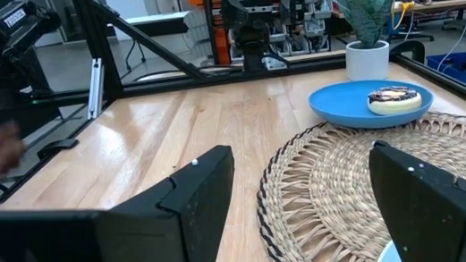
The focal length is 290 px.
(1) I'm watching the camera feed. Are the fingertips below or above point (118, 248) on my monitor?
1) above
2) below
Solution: 1) above
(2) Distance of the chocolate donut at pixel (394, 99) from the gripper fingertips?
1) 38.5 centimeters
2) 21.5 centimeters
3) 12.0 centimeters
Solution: 1) 38.5 centimeters
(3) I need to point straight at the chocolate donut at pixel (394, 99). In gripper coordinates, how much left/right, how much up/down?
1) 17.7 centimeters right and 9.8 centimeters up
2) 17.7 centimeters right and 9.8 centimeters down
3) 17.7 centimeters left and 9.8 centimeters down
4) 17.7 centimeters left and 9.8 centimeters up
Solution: 2) 17.7 centimeters right and 9.8 centimeters down
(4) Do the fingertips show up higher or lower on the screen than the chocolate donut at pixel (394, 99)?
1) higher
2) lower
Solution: 2) lower
